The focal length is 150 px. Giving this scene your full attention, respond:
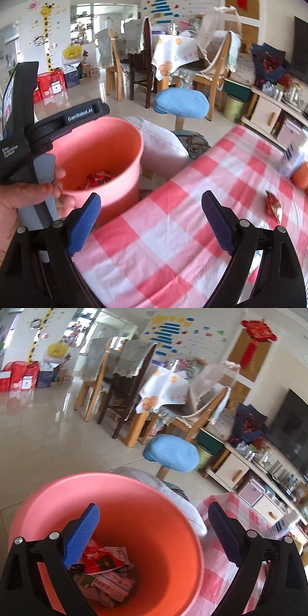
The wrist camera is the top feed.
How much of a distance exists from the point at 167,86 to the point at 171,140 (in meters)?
1.091

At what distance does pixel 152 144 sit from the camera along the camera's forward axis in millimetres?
366

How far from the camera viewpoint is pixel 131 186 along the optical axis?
0.844ft

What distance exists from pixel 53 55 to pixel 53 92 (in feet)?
2.755

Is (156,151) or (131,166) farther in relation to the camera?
(156,151)

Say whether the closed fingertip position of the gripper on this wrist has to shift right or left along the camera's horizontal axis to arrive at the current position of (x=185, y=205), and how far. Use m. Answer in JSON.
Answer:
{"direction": "right", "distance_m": 0.055}

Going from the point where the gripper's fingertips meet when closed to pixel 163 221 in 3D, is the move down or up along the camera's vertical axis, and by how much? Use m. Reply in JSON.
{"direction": "down", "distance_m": 0.068}

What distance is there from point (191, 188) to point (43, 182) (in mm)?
232

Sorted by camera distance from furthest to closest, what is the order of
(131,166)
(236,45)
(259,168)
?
(236,45) > (259,168) > (131,166)

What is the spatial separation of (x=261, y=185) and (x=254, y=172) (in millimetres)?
38

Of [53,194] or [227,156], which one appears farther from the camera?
[227,156]

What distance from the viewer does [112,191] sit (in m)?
0.212

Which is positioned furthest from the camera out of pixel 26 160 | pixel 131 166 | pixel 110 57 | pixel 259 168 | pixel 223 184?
pixel 110 57

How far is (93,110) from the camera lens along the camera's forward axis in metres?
0.131

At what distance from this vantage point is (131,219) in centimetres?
20.8

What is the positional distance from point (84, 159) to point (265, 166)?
49.1 centimetres

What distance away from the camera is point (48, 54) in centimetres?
175.6

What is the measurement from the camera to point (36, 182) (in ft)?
0.327

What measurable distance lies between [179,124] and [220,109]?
1.085m

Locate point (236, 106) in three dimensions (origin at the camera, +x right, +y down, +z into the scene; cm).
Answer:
(83.9, -48.7, 124.7)

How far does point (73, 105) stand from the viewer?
5.445ft

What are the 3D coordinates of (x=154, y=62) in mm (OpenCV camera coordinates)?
(9, -746, 1014)

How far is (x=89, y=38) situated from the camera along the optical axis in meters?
2.568

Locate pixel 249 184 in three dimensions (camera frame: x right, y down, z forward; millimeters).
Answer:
(208, 65, 262)

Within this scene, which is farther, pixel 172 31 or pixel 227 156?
pixel 172 31

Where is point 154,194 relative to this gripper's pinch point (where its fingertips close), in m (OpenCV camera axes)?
(0.003, 0.033, 0.116)

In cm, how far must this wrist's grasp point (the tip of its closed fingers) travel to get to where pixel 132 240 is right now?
10.9
